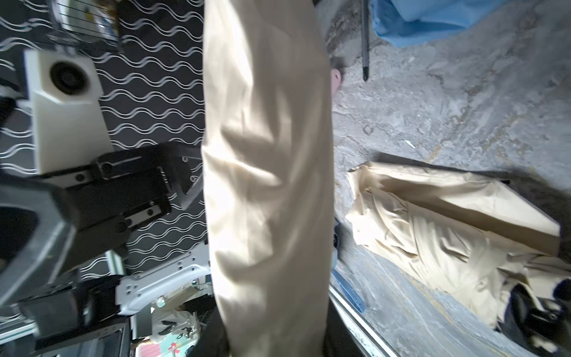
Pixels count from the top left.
What's the camera depth reading for pixel <488, 153>? A rough figure will do.

The depth is 16 centimetres.

Work out how far pixel <174, 146> is from the camera's viewpoint. A rough figure will do.

Depth: 21 centimetres.

Tell me the distance between the camera and pixel <378, 47>. A rough figure will do.

Depth: 23 centimetres.

Is pixel <170, 129> more distant from the camera than 41 centimetres?

Yes

Depth-wise, pixel <337, 40> or pixel <418, 245>: which comes first?

That would be pixel <418, 245>.

Measure how far pixel <170, 129> and pixel <488, 153> are from each other. A rough figure will do.

68 centimetres

